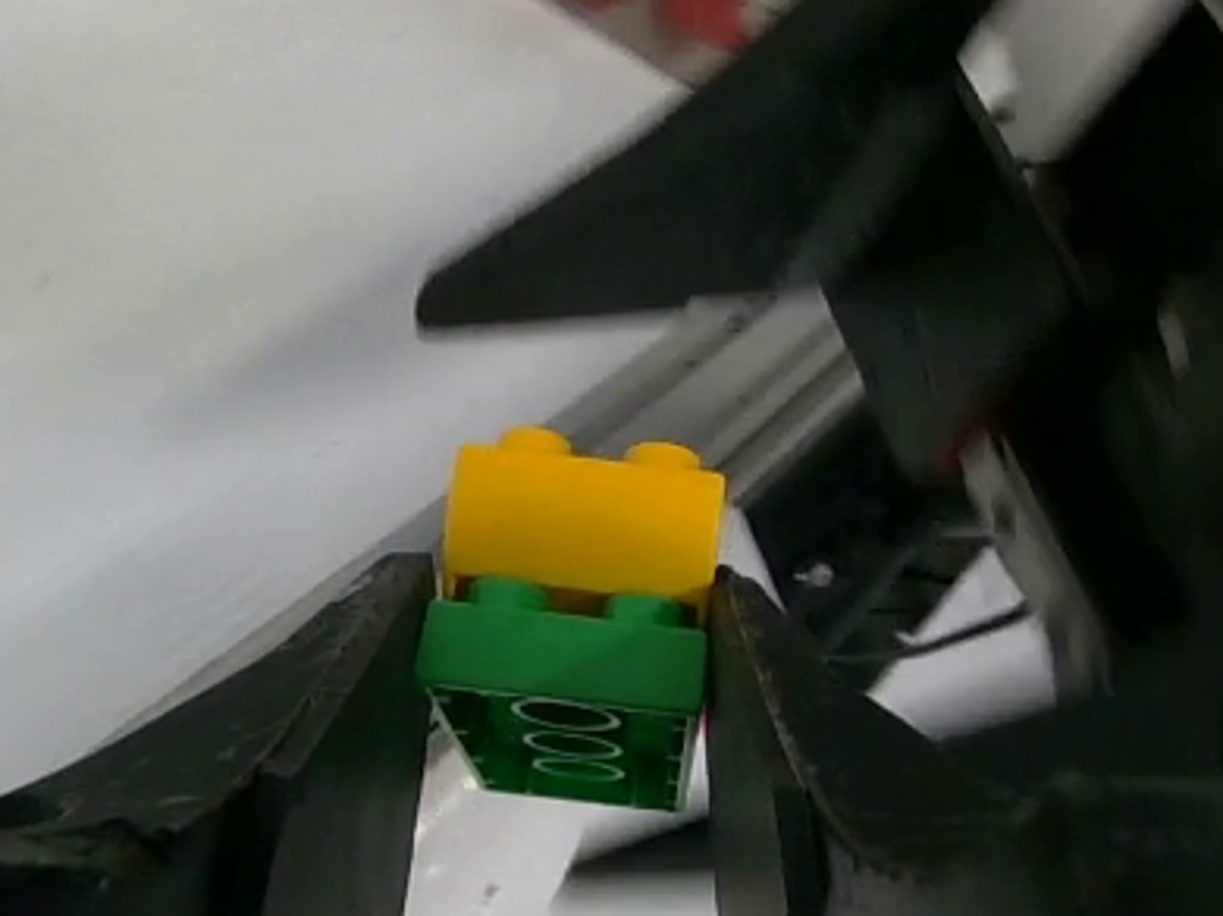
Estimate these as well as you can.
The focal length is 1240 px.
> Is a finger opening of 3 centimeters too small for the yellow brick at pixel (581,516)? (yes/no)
No
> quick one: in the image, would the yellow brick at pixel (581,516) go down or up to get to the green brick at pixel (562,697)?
down
